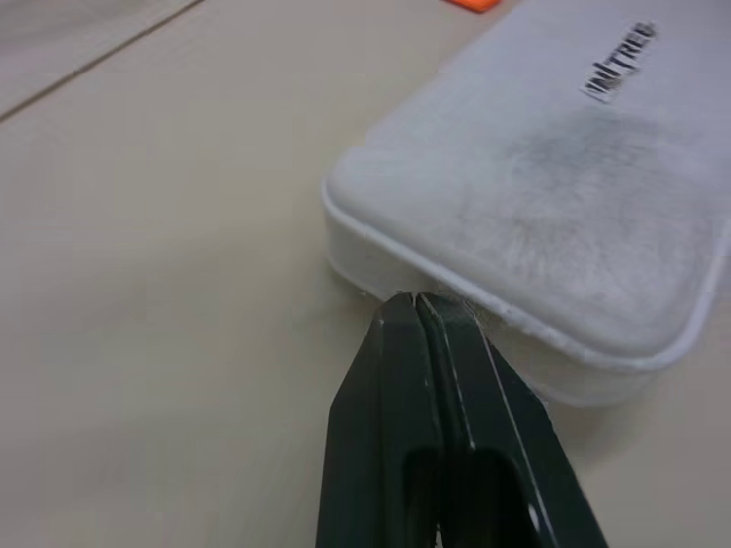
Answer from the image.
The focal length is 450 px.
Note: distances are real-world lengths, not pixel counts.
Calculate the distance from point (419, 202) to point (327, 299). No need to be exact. 38 millimeters
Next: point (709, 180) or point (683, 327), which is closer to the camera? point (683, 327)
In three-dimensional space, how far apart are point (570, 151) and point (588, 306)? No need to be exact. 47 millimeters
